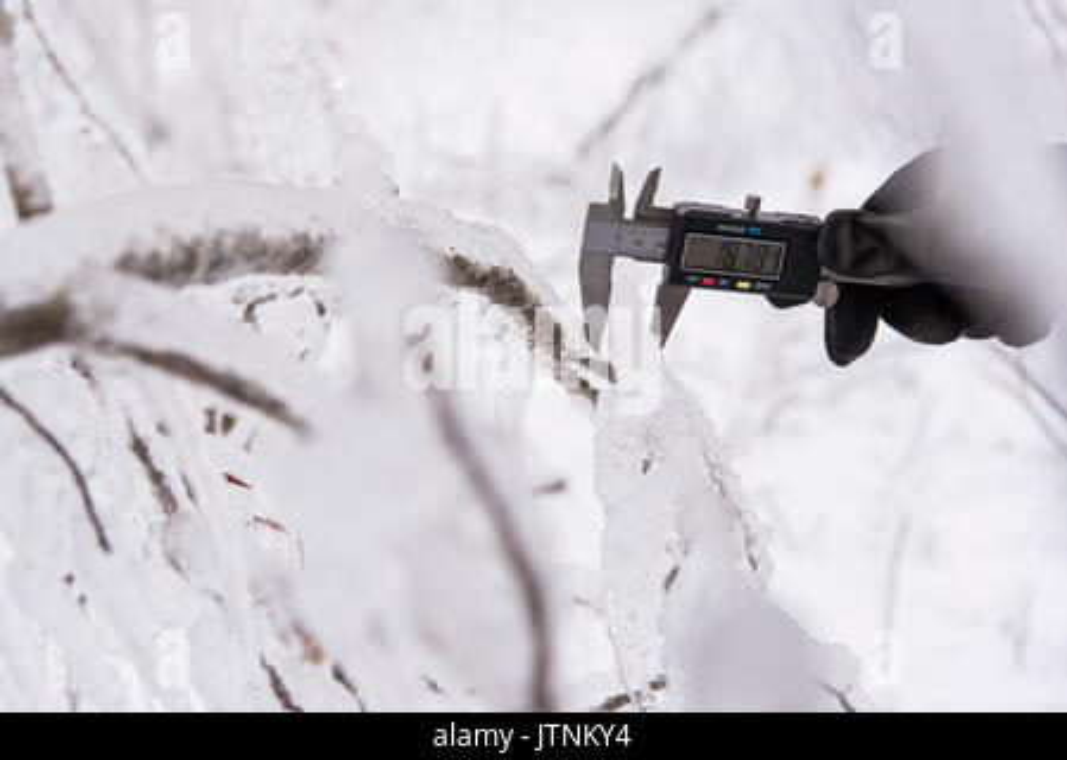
**how far is the caliper display screen seen at (x=733, y=255) from the caliper jaw seen at (x=638, y=250) in real life
(A) 18 millimeters
(B) 27 millimeters
(C) 42 millimeters**
C

**What is the range offset of the black glove seen at (x=923, y=250) behind the point at (x=153, y=236)?
(A) 97 millimeters
(B) 180 millimeters**
B

**How far does the caliper jaw seen at (x=638, y=250) lie from the point of view of this shot?
(A) 225 millimeters
(B) 148 millimeters
(C) 521 millimeters
(D) 342 millimeters**
C

**Which of the point at (x=317, y=217) or the caliper display screen is the shorter distance from the camera?
(A) the point at (x=317, y=217)
(B) the caliper display screen**
A

